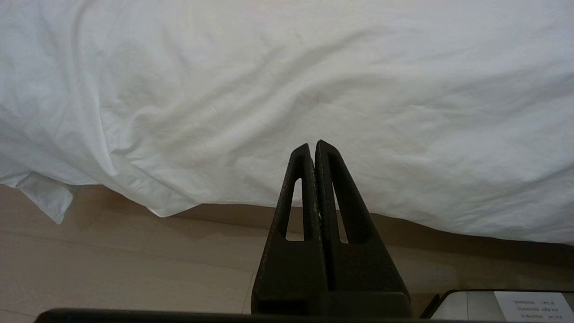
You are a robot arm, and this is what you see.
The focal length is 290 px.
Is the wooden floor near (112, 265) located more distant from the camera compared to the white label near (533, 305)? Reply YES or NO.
YES

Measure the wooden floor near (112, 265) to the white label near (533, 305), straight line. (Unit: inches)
about 38.1 inches

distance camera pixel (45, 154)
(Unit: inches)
about 21.1 inches

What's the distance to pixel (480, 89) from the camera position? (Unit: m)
about 0.341 meters

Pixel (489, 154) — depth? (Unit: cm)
about 35.8 centimeters

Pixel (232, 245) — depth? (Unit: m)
about 0.819 meters

